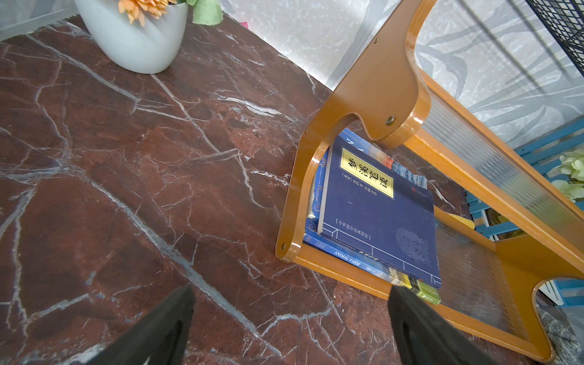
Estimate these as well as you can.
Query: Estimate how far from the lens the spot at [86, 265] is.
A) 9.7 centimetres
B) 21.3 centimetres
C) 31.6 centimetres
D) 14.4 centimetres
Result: D
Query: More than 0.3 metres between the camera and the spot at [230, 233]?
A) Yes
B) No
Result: B
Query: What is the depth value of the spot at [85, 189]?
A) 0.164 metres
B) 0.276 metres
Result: A
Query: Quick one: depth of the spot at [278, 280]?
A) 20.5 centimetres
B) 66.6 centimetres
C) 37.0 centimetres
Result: A
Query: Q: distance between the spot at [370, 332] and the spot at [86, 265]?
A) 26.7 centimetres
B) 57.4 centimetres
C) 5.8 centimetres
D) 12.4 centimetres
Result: A
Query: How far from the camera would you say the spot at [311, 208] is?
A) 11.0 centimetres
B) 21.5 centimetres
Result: B
